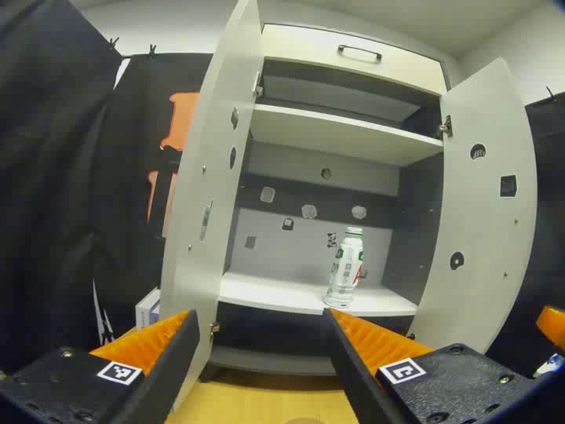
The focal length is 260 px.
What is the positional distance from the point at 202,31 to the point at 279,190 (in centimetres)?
105.2

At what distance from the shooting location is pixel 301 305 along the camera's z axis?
49.1 cm

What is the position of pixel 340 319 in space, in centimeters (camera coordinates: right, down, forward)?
(3.7, 7.5, 13.9)

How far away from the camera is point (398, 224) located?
72.9cm

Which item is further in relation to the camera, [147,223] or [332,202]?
[147,223]

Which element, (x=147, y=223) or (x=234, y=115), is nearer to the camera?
(x=234, y=115)

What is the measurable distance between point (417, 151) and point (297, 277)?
0.54 meters

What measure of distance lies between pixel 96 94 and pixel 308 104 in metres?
0.86

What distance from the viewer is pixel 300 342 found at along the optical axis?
591mm

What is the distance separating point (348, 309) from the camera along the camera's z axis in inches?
19.40

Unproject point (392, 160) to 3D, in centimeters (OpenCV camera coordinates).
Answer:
(35.0, -17.6, 72.1)

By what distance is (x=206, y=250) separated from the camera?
1.077ft

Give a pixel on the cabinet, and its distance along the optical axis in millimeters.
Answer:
(343, 134), 581 millimeters

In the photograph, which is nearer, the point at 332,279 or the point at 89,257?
the point at 332,279

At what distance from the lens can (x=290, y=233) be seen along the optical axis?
757 millimetres

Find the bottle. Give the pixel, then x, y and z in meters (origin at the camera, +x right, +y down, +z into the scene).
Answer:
(345, 266), at (0.135, 0.132, 0.511)

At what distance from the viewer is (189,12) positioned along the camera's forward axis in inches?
35.22

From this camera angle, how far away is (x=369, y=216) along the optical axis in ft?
2.51

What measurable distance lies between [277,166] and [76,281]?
3.059 ft

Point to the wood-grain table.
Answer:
[239,423]
